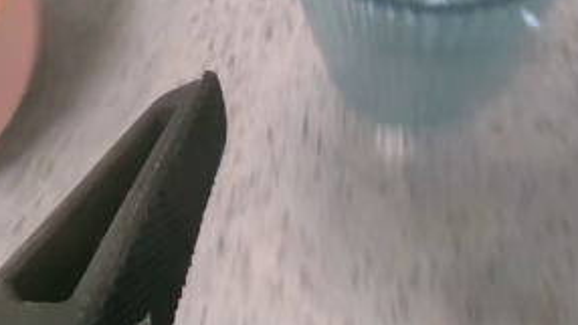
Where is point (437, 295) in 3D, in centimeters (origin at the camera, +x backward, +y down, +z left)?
(-22.6, 4.7, -5.2)

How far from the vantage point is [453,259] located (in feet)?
0.747

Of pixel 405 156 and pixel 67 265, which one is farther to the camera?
pixel 405 156

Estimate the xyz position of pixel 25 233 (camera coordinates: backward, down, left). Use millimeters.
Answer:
(-251, 25, 91)

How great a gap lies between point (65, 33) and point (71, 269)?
0.666 ft

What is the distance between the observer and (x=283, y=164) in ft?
0.805

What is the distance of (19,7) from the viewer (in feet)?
0.689

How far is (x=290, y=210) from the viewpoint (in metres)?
0.241

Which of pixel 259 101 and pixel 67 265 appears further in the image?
pixel 259 101

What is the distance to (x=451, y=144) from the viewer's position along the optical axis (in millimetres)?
239

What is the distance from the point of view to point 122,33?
0.268 meters

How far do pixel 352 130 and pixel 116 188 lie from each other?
158 mm

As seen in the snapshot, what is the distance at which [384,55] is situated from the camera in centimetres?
17.1

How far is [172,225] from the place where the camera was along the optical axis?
0.328 feet

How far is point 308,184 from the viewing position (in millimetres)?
242

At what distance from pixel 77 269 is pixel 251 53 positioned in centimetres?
18.0

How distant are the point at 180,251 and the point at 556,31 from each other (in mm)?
197

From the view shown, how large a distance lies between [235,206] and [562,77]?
13.3 cm

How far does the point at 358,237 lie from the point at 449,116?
0.054 m

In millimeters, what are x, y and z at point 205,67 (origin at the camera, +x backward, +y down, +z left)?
(-260, -37, 31)

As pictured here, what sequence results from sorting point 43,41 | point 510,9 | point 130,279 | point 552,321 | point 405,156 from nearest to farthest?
point 130,279 → point 510,9 → point 552,321 → point 405,156 → point 43,41

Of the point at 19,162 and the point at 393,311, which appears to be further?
the point at 19,162

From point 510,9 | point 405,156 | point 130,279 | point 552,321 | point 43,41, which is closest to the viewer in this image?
point 130,279
